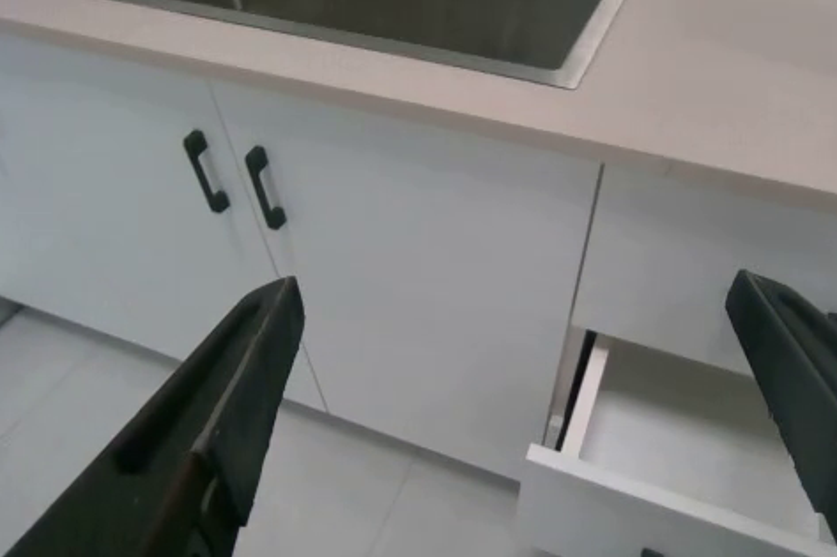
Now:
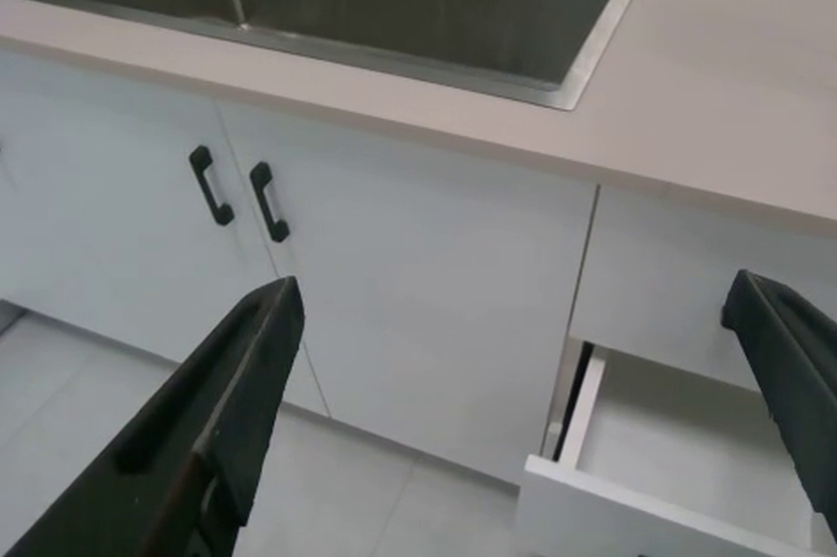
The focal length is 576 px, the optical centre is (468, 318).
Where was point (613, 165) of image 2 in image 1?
[617, 142]
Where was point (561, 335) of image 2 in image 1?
[563, 324]
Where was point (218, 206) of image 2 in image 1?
[213, 192]
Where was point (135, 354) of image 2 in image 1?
[132, 350]
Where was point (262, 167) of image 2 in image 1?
[258, 151]
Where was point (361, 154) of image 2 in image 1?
[360, 136]
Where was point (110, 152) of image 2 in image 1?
[104, 139]
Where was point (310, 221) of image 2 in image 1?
[308, 207]
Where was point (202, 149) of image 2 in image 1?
[197, 133]
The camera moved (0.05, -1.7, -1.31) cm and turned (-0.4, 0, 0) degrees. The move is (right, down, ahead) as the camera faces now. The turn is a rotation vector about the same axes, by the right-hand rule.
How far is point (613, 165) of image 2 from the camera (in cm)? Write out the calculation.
Same point in image 1: (617, 142)
Lens distortion: small
With the camera's turn undone = (617, 142) rotated by (0.4, 0, 0) degrees = (617, 138)
Disparity in y = 138 − 165 = -27 px
Pixels from centre = 138 − 318 = -180 px
Depth = (focal length × move down − pixels from centre × move ahead) / disparity = (576 × (-1.7) − (-180) × (-1.31)) / (-27) = (-979.2 − 235.8) / (-27) = -1215 / (-27) = 45.0 cm
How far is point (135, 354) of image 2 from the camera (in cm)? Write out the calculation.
Same point in image 1: (132, 350)
Lens distortion: small
With the camera's turn undone = (132, 350) rotated by (0.4, 0, 0) degrees = (132, 346)
Disparity in y = 346 − 354 = -8 px, too small to triangulate
Depth ≈ 118.2 cm
